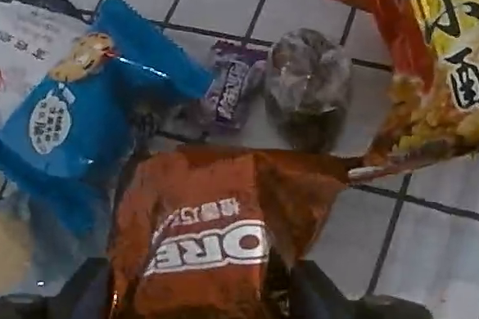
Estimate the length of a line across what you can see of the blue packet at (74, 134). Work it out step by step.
True size ≈ 7.8 cm
Opposite edges: (26, 192), (160, 32)
Apparent size = √((160 - 26)² + (192 - 32)²) = 209 px
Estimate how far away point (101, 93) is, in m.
0.208
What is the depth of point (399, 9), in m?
0.176
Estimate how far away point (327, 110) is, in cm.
19.6
